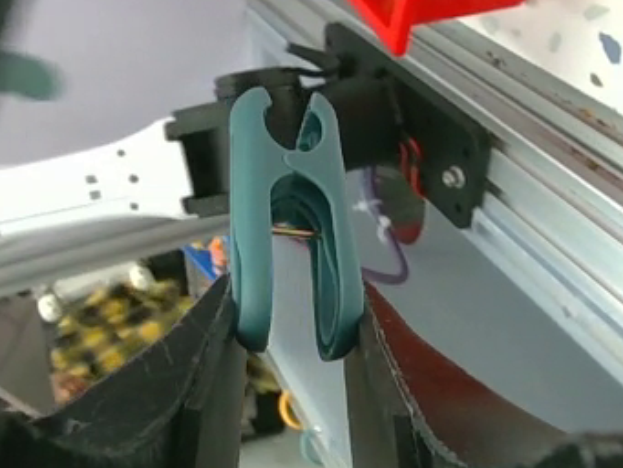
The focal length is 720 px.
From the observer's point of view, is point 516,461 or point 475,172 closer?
point 516,461

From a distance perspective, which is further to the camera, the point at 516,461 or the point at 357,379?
the point at 357,379

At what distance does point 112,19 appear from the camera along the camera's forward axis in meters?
0.666

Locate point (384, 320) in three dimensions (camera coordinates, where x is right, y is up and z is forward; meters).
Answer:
(0.011, -0.013, 0.113)

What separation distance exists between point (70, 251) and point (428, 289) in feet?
1.283

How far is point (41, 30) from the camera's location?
0.646 meters

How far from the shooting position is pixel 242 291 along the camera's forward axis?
0.124 meters

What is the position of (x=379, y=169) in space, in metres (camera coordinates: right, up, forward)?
(0.051, 0.049, 0.543)

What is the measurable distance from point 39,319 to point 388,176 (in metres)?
0.825

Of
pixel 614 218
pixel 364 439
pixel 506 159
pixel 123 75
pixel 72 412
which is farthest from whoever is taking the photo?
pixel 123 75

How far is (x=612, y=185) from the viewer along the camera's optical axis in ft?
1.116

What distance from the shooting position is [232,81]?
42.0 cm

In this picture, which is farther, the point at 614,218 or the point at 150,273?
the point at 150,273

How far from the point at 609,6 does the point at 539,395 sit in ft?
0.767

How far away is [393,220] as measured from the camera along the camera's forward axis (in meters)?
0.544

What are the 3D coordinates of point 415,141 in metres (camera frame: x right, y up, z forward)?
(0.068, 0.061, 0.471)

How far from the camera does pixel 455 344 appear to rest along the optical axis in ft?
1.693

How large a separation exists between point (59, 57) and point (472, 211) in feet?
1.421

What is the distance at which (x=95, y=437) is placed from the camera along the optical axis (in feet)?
0.225

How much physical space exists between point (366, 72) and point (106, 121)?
13.13 inches

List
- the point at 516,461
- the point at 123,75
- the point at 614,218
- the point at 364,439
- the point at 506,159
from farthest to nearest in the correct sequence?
the point at 123,75 → the point at 506,159 → the point at 614,218 → the point at 364,439 → the point at 516,461

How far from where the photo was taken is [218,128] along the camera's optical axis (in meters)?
0.419
